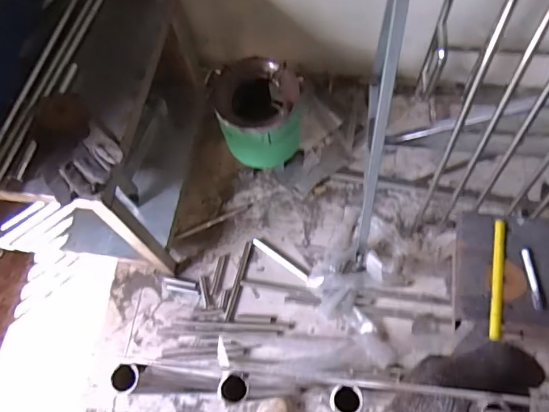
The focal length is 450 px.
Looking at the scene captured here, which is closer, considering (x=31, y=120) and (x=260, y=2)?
(x=31, y=120)

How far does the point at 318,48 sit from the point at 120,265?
97.6 centimetres

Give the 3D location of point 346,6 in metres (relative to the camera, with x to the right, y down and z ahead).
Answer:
(0.245, -0.679, 1.522)

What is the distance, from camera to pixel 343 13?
60.44 inches

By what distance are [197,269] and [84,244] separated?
1.036ft

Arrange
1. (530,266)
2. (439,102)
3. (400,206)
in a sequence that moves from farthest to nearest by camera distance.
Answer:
(439,102)
(400,206)
(530,266)

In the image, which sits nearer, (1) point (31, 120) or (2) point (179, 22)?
(1) point (31, 120)

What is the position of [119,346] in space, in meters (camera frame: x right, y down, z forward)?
(-0.431, 0.392, 1.301)

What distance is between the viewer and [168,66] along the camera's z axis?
129.3 cm

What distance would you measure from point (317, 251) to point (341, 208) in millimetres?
163

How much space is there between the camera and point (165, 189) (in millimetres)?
1406

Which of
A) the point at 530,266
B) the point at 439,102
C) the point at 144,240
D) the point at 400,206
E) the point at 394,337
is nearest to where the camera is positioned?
the point at 530,266

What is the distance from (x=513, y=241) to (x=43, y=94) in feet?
3.447

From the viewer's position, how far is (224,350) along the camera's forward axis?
125.2 cm

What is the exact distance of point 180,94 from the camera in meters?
1.385

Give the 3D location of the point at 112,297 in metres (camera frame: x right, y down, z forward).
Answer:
(-0.468, 0.265, 1.351)

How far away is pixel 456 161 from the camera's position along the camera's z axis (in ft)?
4.457

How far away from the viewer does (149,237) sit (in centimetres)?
112.9

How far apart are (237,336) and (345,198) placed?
1.757 feet

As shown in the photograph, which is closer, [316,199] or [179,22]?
[179,22]

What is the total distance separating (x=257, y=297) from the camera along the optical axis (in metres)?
1.332

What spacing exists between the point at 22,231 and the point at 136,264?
30.9cm

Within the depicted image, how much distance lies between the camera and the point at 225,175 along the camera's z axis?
1494mm
